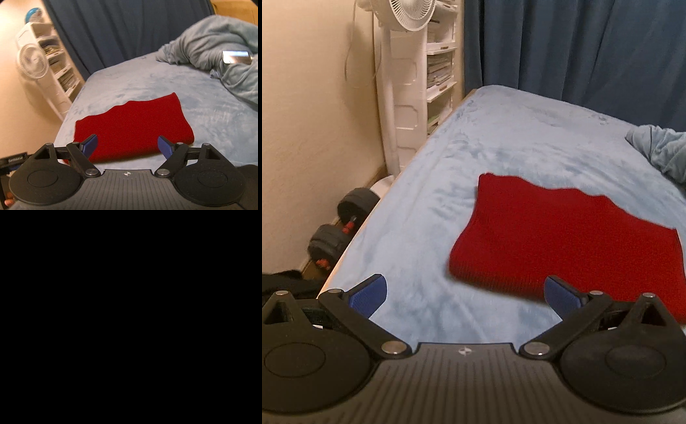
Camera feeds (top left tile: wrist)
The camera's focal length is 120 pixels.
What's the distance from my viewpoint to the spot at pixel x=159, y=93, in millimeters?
648 mm
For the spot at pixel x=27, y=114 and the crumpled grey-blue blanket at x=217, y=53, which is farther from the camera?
The spot at pixel x=27, y=114
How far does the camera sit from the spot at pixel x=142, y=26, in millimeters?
1188 mm
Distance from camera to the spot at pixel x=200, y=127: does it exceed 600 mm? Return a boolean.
False
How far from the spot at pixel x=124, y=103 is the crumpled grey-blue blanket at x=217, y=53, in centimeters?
60.5 cm
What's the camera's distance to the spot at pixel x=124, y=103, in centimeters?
69.0 cm
